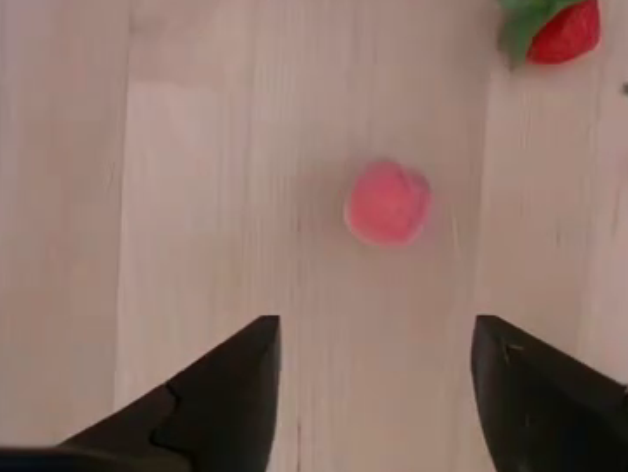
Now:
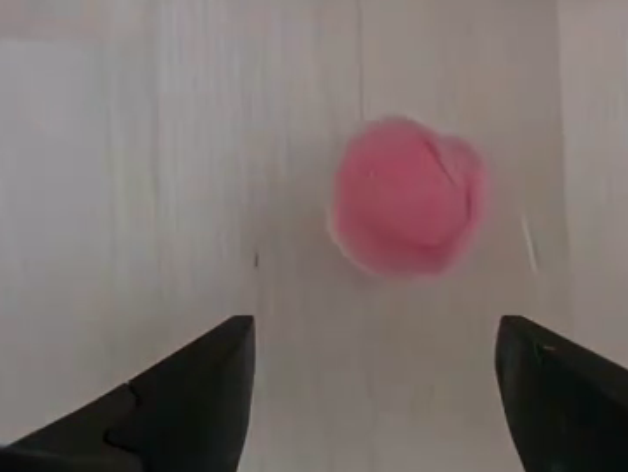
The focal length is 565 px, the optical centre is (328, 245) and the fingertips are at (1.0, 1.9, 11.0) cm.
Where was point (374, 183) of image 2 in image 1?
[371, 195]
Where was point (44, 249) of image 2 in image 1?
[177, 214]
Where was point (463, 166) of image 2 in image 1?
[418, 190]
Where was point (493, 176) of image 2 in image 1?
[436, 194]
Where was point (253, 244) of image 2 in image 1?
[298, 220]
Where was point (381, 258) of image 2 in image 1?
[371, 234]
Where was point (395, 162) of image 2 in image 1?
[383, 186]
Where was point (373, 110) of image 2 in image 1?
[373, 147]
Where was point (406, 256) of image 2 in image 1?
[384, 235]
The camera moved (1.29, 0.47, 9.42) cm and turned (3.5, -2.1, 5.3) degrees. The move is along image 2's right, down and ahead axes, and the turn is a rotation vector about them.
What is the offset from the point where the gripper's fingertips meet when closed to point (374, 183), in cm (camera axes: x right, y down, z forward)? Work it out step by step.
Match in image 1: (371, 195)
Lens distortion: small
Without the rotation = (371, 195) rotated by (-3.5, 2.1, -5.3) degrees = (388, 225)
Parallax in y = 225 - 183 = 42 px
Pixels from centre = 225 - 245 = -20 px
Depth = (focal length * move down - pixels from centre * move ahead) / parallax = (565 * 0.47 - (-20) * 9.42) / 42 = (265.55 - (-188.4)) / 42 = 453.95 / 42 = 10.8 cm
Right of the camera = (x - centre x) * depth / focal length = (374 - 328) * 10.8 / 565 = 0.9 cm
Down from the camera = (y - centre y) * depth / focal length = (183 - 245) * 10.8 / 565 = -1.2 cm
Offset = (right, down, depth) - fingertips = (0.9, -1.2, 10.8) - (1.0, 1.9, 11.0) = (-0.1, -3.1, -0.2) cm
Would the fingertips close on that exact spot? no
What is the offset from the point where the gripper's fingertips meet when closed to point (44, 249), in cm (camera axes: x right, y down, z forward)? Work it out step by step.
Match in image 1: (177, 214)
Lens distortion: small
Without the rotation = (177, 214) rotated by (-3.5, 2.1, -5.3) degrees = (198, 262)
Parallax in x = 198 - 44 = 154 px
Pixels from centre = 198 - 328 = -130 px
Depth = (focal length * move right - pixels from centre * move ahead) / parallax = (565 * 1.29 - (-130) * 9.42) / 154 = (728.85 - (-1224.6)) / 154 = 1953.45 / 154 = 12.7 cm
Right of the camera = (x - centre x) * depth / focal length = (44 - 328) * 12.7 / 565 = -6.4 cm
Down from the camera = (y - centre y) * depth / focal length = (249 - 245) * 12.7 / 565 = 0.1 cm
Offset = (right, down, depth) - fingertips = (-6.4, 0.1, 12.7) - (1.0, 1.9, 11.0) = (-7.4, -1.8, 1.7) cm
Would the fingertips close on that exact spot? no
